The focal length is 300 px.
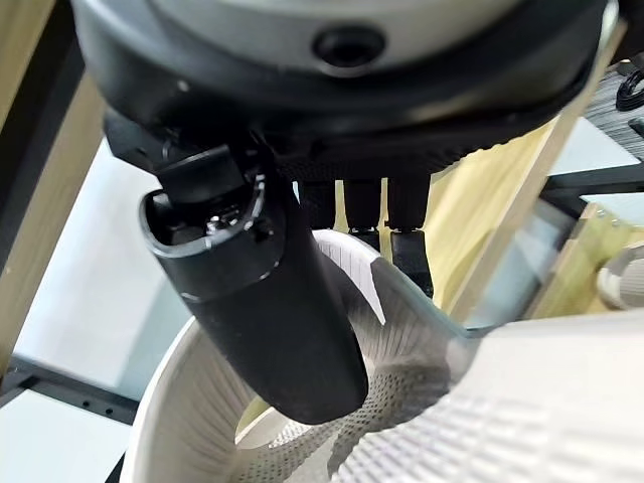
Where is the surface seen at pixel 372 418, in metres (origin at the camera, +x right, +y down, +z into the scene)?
(0.012, 0.040, 0.073)

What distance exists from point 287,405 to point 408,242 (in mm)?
91

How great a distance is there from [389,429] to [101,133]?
373 millimetres

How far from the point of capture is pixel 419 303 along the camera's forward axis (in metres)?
0.076

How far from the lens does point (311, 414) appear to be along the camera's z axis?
0.078 metres

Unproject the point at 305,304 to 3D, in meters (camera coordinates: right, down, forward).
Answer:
(-0.003, 0.011, 0.063)

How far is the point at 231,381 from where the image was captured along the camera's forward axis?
0.085 metres

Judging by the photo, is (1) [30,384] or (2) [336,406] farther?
(1) [30,384]

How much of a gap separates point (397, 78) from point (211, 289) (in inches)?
1.86

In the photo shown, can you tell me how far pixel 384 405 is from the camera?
7.3cm

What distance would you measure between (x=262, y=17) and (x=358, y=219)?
0.346ft

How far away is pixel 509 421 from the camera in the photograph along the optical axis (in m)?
0.048

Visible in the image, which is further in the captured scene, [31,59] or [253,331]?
[31,59]

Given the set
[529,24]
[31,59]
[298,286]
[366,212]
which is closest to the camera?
[529,24]

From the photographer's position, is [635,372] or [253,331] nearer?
[635,372]

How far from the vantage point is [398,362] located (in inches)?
3.20

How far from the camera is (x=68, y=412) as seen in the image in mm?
419

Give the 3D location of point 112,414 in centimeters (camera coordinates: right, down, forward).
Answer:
(-30.1, 23.3, 43.5)

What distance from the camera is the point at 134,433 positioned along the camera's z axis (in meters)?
0.069

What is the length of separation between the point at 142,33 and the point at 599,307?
57.8 cm

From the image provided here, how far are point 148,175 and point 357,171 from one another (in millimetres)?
384

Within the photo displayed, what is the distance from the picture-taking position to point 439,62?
4.5 centimetres

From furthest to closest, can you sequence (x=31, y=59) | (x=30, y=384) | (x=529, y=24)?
(x=30, y=384)
(x=31, y=59)
(x=529, y=24)
